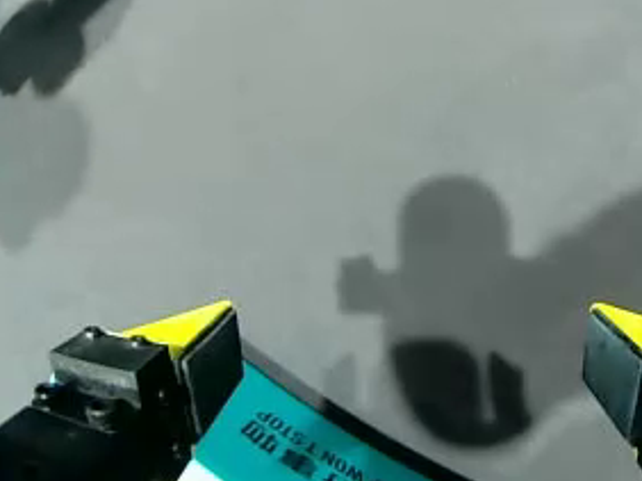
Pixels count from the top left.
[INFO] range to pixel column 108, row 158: 36.5 cm
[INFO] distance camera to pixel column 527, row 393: 29.1 cm
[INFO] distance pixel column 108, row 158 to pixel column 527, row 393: 35.5 cm
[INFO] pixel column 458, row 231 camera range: 30.5 cm
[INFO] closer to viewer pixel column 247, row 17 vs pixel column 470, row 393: Pixel column 470, row 393
